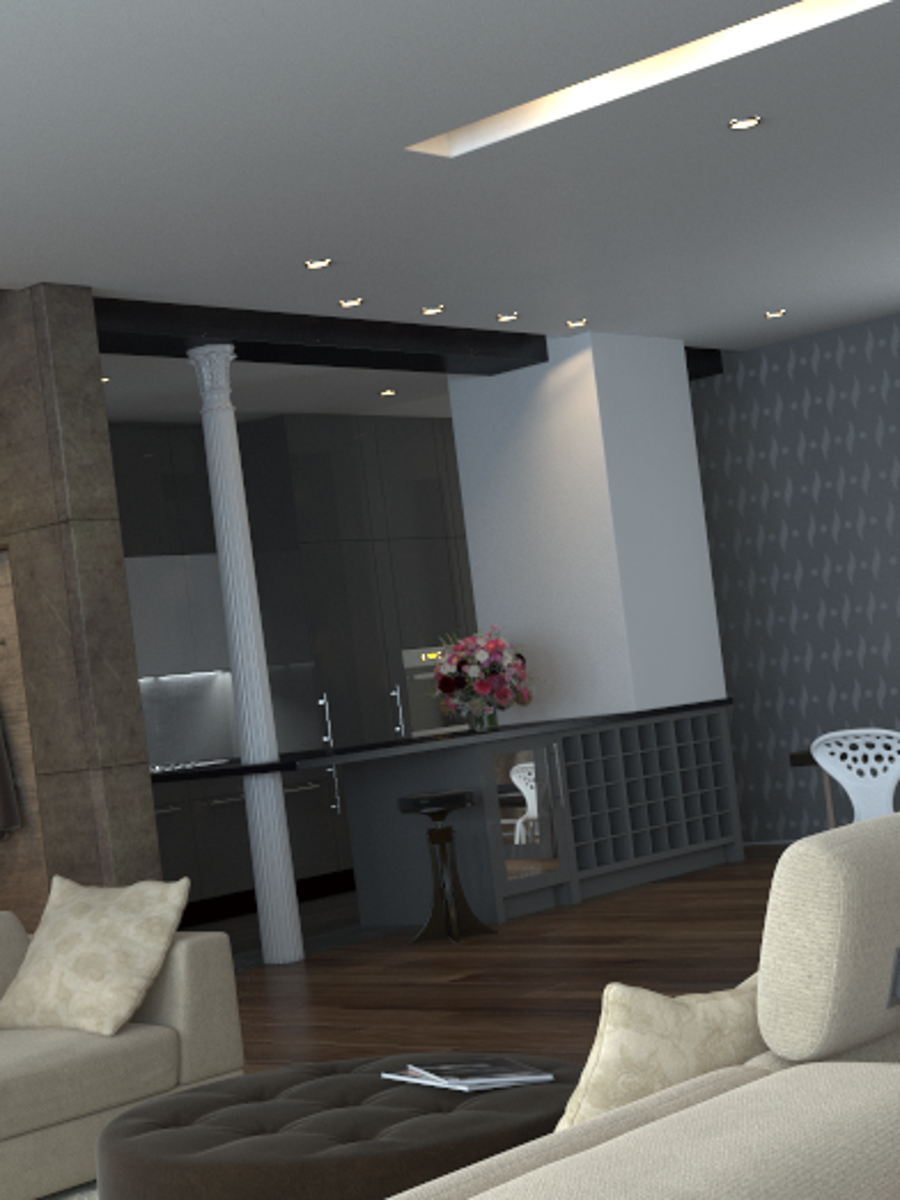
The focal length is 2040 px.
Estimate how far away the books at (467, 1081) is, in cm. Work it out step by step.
Endpoints: (382, 1076), (553, 1081)
Real size ≈ 35.2 cm
Size in the image = √((553 - 382)² + (1081 - 1076)²) = 171 px
Distance = focal length × real size / size in the image = 2040 × 35.2 / 171 = 419.9 cm
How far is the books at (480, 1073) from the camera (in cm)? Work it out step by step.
Endpoints: (388, 1077), (554, 1073)
Real size ≈ 34.0 cm
Size in the image = √((554 - 388)² + (1077 - 1073)²) = 166 px
Distance = focal length × real size / size in the image = 2040 × 34.0 / 166 = 417.8 cm
